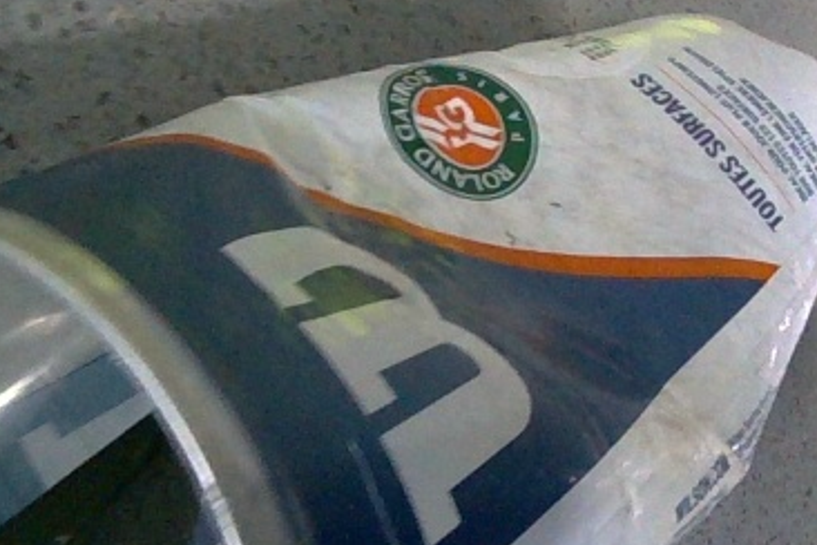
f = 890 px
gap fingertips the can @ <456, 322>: 0.019m
